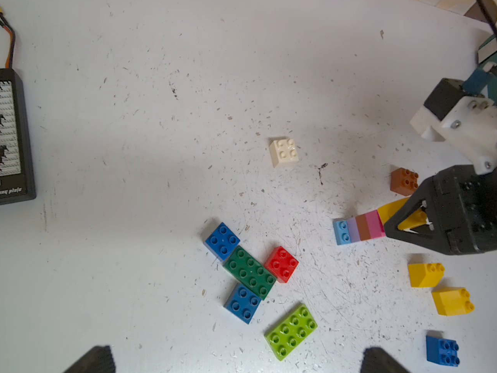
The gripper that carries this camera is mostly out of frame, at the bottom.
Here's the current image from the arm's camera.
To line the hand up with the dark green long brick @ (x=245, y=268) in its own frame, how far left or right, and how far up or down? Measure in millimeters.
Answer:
right: 10 millimeters, down: 109 millimeters
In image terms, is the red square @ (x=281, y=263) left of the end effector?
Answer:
nope
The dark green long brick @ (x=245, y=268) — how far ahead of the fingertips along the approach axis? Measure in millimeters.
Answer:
191 millimeters
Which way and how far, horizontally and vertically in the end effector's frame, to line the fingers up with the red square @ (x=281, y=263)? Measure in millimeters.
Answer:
right: 55 millimeters, down: 109 millimeters
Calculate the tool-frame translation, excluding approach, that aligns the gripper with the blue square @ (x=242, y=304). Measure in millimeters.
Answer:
right: 6 millimeters, down: 136 millimeters
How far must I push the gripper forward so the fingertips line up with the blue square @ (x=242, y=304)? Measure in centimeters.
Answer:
16.3 centimeters
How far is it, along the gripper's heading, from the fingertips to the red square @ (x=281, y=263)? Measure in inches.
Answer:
7.9 inches
